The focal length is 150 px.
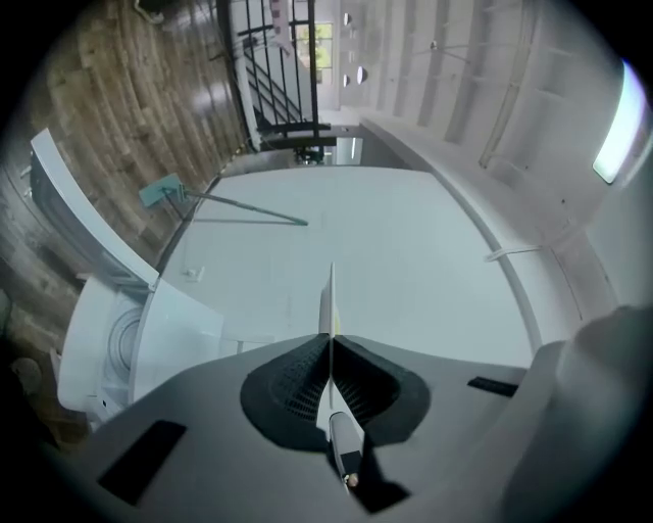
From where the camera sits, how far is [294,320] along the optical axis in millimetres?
537

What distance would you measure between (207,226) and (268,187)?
515 mm

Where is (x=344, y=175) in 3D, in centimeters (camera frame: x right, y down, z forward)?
(13.6, -68.5, 115.0)

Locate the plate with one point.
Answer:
(329, 301)

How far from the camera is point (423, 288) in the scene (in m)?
0.598

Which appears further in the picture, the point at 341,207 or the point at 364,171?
the point at 364,171

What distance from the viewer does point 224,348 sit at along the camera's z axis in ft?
1.443

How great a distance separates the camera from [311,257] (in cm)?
69.5

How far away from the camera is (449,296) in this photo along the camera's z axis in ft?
1.869

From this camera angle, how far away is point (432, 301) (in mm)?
562

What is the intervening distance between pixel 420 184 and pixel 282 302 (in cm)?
137.3

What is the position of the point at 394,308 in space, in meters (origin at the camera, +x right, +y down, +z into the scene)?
(0.259, 0.190, 0.555)

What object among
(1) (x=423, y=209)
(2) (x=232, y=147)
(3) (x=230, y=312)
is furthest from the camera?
(2) (x=232, y=147)

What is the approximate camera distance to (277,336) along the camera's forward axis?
0.500 metres

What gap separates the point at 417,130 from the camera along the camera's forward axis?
101.42 inches

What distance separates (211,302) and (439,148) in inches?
126.04

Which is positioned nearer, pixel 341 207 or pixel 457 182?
pixel 341 207

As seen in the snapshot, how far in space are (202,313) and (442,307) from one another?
2.840 ft
